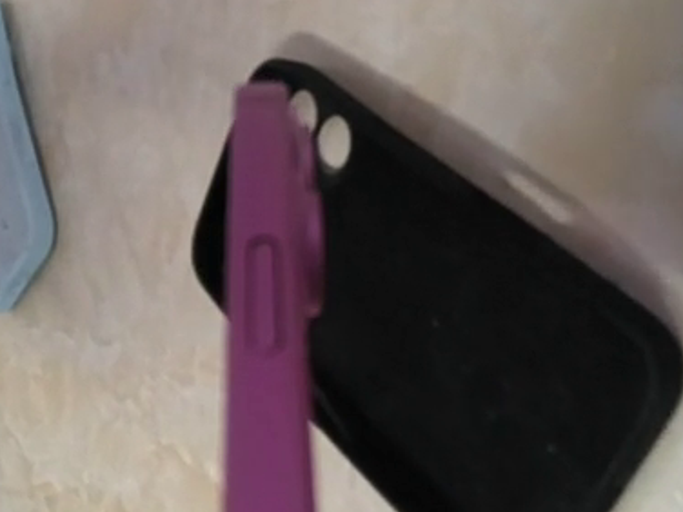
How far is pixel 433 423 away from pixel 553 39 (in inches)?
3.72

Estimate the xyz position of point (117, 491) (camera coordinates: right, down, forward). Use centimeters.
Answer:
(-8.6, 9.1, 34.6)

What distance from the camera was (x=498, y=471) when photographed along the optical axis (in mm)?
209

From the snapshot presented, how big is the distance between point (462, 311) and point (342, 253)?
0.044 m

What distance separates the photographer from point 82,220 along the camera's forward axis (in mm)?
366

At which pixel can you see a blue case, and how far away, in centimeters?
(2, 182), 42.2 centimeters

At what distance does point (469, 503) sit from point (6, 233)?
28.4 cm

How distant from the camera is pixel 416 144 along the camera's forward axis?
224mm

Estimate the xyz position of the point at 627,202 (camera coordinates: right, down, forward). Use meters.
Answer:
(0.060, -0.011, 0.190)

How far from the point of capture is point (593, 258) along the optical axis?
0.196m

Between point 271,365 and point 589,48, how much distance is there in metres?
0.139

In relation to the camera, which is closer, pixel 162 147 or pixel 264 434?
pixel 264 434

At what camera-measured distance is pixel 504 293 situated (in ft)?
0.683

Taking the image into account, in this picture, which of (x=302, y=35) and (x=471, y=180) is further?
(x=302, y=35)

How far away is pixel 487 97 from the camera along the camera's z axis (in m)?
0.217

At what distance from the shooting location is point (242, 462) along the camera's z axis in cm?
7.5

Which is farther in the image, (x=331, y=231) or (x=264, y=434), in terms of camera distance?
(x=331, y=231)

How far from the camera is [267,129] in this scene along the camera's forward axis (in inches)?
4.66
